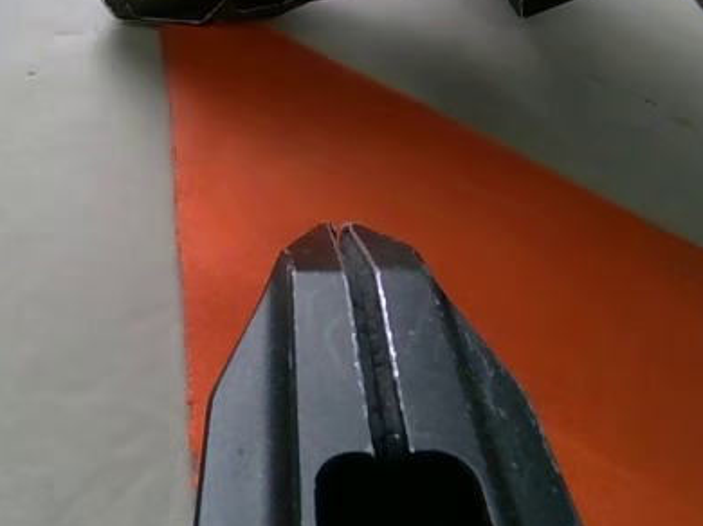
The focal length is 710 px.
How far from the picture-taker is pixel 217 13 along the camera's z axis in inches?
4.81

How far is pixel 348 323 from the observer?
0.229 ft

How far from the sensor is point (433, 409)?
0.06m

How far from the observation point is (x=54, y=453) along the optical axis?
3.34 inches

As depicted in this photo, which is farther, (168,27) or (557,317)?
(168,27)

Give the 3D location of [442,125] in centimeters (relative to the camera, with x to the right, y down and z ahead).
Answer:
(1.5, -2.4, 12.2)

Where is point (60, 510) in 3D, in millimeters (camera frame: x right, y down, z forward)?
(-34, 29, 82)

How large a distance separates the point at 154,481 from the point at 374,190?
5.4 cm

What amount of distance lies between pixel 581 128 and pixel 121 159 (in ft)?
0.27

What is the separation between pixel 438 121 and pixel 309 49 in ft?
0.09

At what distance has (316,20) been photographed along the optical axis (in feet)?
0.44

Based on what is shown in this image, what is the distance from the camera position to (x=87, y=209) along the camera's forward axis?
10.3cm

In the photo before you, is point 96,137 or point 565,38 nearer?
point 96,137

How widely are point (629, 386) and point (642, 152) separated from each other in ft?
0.16

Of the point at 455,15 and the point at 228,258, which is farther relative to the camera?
the point at 455,15

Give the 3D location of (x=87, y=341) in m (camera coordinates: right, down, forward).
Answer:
(-0.035, 0.010, 0.093)

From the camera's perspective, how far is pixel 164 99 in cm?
11.7

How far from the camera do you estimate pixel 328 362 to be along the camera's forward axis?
6.6 cm

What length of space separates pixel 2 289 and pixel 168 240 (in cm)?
2.4

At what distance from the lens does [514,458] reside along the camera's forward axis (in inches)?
2.46
